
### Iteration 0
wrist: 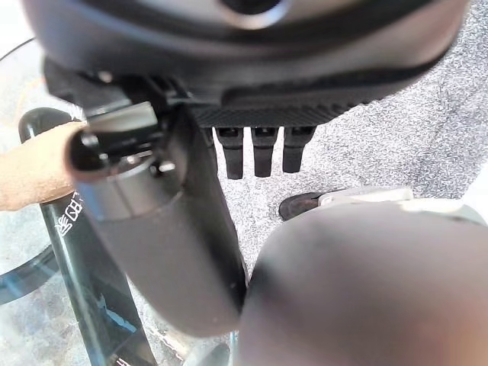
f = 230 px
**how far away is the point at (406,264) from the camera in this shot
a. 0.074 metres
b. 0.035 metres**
a


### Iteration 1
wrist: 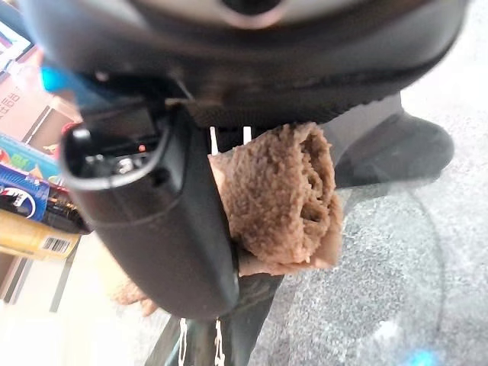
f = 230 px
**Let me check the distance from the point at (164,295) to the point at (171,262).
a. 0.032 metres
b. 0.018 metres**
b

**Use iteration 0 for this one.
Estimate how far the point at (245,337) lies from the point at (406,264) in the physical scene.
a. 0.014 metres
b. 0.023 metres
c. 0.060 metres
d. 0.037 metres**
c

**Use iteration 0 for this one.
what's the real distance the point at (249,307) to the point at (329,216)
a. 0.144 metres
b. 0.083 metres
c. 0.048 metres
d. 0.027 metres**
c

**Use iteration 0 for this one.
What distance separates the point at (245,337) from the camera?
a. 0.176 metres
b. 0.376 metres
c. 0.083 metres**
c

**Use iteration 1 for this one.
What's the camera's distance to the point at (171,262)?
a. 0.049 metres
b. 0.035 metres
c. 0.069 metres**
c

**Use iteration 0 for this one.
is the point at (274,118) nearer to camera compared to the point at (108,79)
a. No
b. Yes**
a

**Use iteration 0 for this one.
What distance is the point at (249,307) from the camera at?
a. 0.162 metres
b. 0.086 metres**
b

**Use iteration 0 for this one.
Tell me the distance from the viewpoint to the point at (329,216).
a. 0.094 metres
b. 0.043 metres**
a

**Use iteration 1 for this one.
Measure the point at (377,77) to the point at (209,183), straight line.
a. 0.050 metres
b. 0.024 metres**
a

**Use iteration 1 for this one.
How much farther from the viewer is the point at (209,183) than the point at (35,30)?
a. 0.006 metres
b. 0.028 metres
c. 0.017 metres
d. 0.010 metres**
b

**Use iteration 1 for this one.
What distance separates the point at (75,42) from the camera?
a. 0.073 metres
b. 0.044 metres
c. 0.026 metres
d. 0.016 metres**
b

